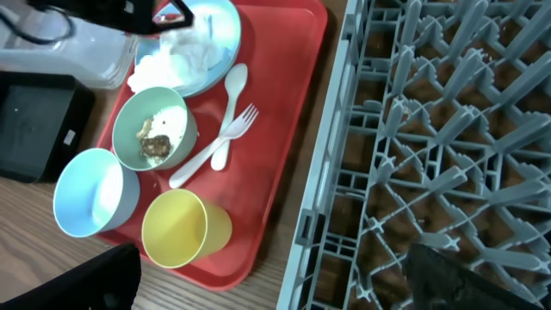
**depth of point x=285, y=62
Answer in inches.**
15.2 in

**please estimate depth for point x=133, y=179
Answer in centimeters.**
37.9 cm

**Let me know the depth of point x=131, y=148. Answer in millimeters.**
389 mm

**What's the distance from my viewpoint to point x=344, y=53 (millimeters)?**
255 mm

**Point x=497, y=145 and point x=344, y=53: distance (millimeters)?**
175 mm

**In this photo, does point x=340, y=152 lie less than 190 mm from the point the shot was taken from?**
no

